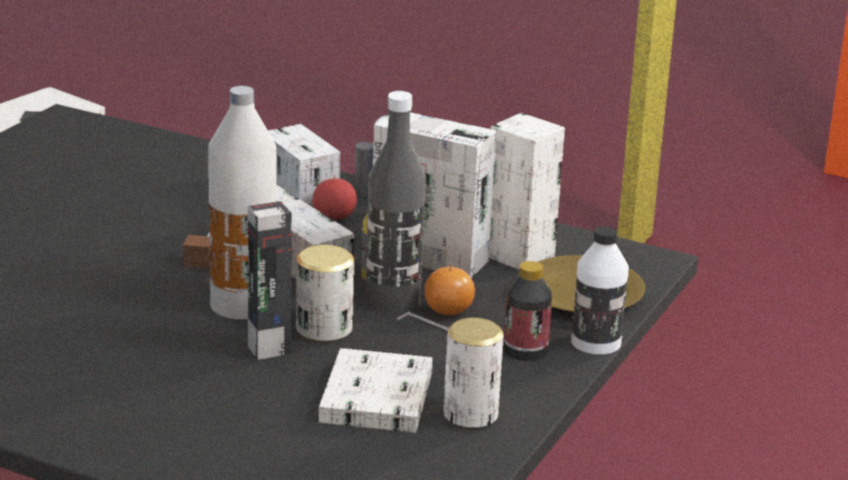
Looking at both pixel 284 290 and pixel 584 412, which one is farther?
pixel 584 412

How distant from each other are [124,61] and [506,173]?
3.398 m

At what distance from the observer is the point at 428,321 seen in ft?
8.043

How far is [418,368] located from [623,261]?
30.6cm

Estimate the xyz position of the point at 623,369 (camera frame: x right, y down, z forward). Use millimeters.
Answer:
(450, 292, 4105)

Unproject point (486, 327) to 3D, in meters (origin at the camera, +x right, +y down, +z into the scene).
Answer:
(0.075, 0.105, 2.192)

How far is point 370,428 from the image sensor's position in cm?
220.5

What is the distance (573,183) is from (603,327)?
105.30 inches

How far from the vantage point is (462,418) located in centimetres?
220.4

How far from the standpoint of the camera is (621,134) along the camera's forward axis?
17.610 feet

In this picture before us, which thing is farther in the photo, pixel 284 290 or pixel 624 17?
pixel 624 17

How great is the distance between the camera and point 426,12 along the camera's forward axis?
6.306 m

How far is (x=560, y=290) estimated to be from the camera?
2.546 m

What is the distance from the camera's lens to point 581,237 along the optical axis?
2.713m

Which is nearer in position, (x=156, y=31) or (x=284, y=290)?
(x=284, y=290)

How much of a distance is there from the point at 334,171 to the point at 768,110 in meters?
3.073

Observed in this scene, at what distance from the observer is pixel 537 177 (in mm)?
2546
